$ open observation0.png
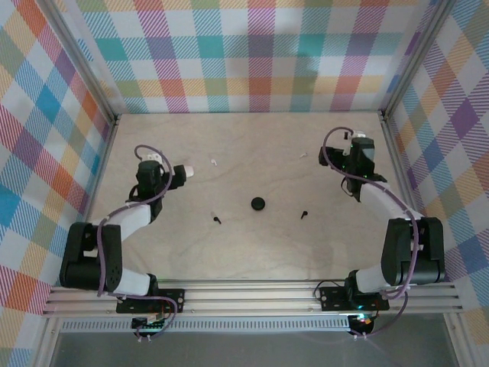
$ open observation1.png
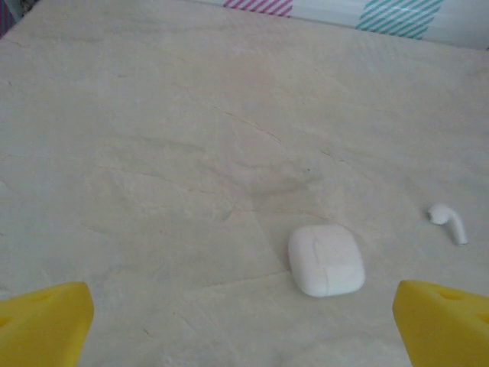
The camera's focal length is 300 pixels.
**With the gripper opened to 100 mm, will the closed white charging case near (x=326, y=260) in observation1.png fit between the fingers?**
Yes.

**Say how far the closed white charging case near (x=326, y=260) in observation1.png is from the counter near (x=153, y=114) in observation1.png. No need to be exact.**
About 187 mm.

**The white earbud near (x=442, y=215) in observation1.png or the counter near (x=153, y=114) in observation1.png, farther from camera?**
The counter.

